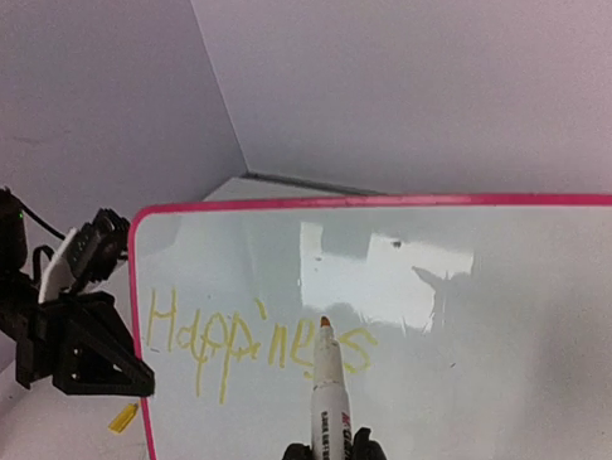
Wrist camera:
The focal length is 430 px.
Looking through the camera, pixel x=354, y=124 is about 68.0cm away.
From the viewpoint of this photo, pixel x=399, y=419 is 21.3cm away.
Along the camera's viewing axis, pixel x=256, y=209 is 24.5cm out.
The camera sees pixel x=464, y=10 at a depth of 45.0cm.
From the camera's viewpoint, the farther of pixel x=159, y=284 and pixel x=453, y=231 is pixel x=159, y=284.
